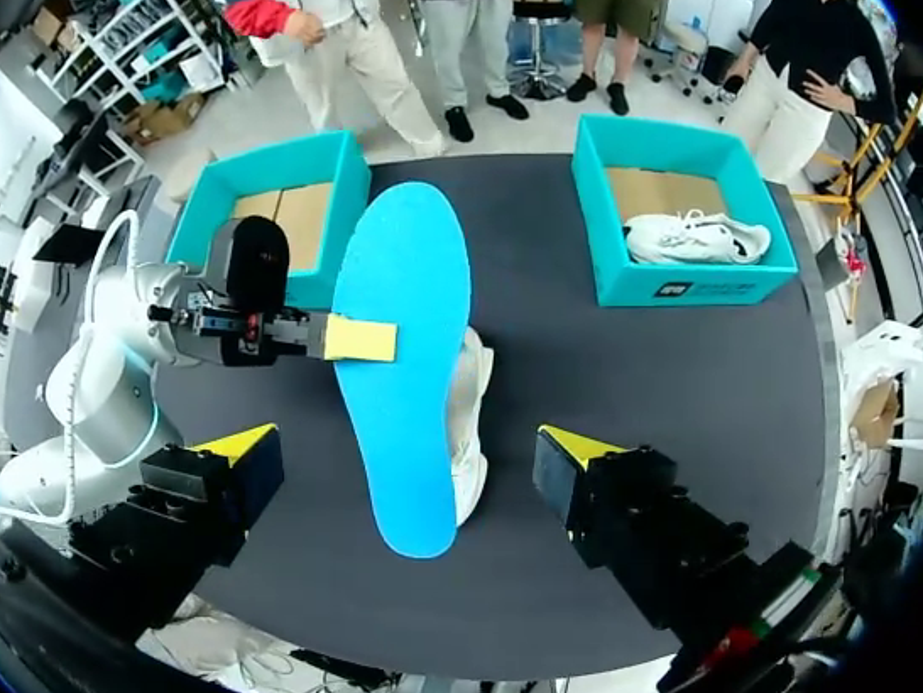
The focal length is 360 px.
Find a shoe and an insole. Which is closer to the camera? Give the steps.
Shoe: pixel (693, 237), depth ≈ 41.3 cm
Insole: pixel (404, 276), depth ≈ 21.6 cm
Depths: 21.6 < 41.3
Closer to the camera: insole
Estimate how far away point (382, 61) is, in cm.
112.2
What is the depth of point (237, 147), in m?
2.169
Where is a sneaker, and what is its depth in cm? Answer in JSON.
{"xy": [506, 102], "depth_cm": 167.0}
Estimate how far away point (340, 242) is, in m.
0.554
